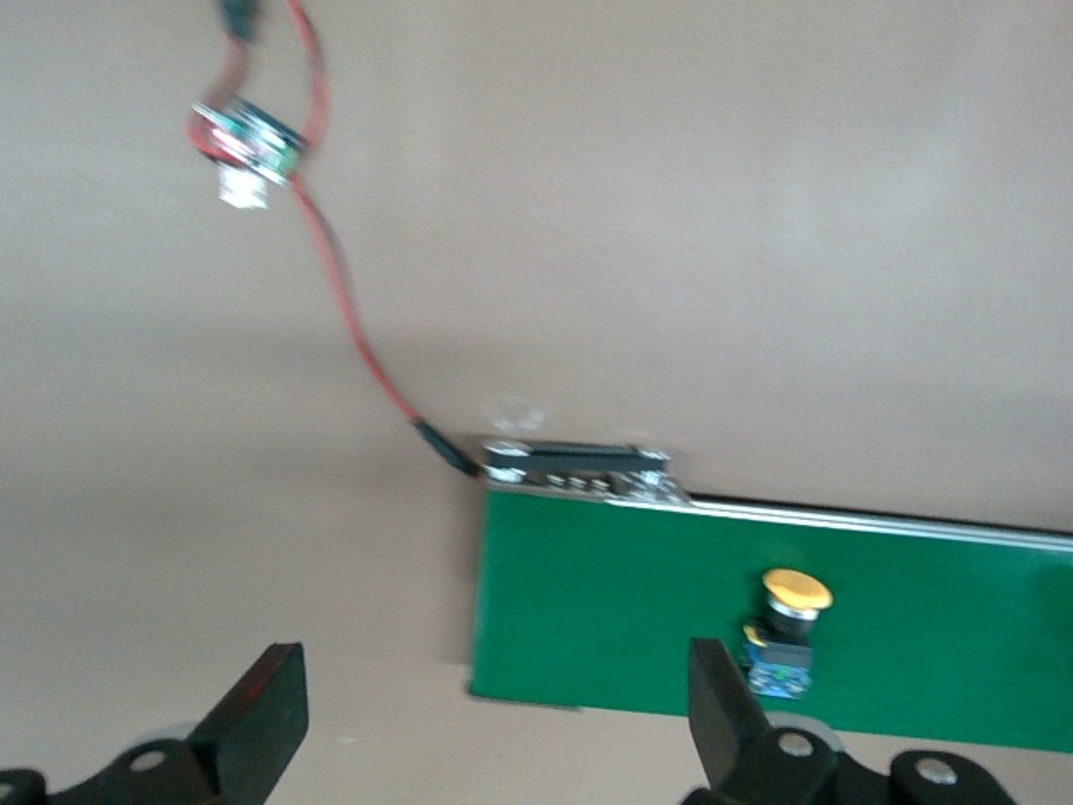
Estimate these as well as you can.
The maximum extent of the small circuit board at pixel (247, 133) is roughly 77 mm.
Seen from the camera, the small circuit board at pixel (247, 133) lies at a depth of 427 mm.
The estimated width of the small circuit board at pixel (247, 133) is 36 mm.
